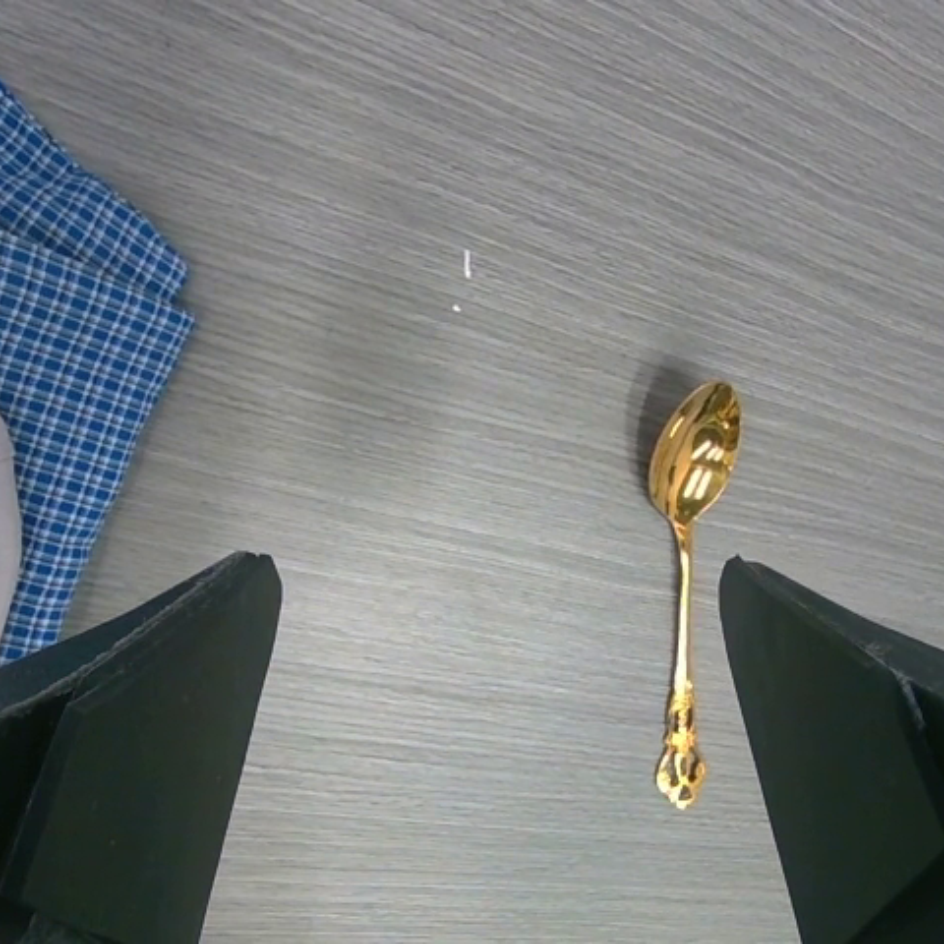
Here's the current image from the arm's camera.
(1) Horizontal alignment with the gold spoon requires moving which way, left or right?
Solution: right
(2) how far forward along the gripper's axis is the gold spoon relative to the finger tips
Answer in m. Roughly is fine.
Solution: 0.13
